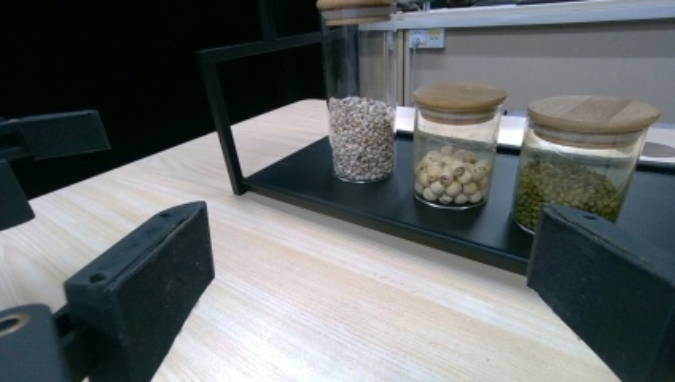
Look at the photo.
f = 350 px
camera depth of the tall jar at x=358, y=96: 293 millimetres
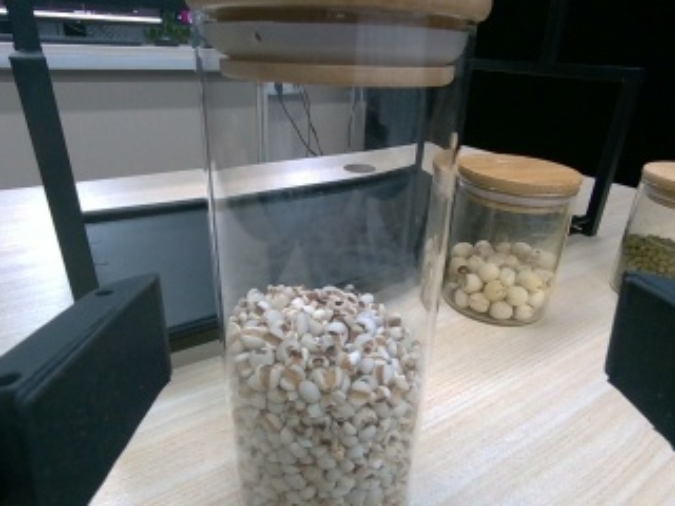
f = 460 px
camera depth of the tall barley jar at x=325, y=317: 121 millimetres
